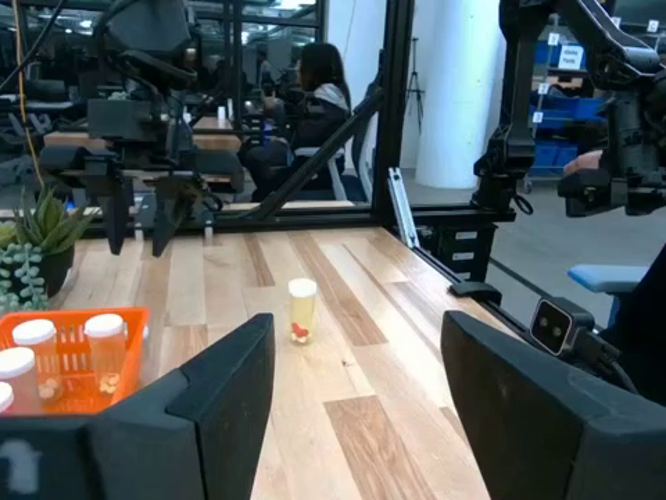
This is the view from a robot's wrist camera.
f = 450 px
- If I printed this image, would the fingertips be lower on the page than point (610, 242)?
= yes
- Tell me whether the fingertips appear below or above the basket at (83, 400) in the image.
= above
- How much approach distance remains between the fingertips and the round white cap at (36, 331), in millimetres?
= 193
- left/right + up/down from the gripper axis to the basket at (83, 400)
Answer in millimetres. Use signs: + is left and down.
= (+199, +174)
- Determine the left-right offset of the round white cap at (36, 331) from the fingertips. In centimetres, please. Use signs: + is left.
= +22.1
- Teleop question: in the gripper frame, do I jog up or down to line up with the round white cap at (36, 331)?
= down
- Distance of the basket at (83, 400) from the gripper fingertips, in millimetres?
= 328
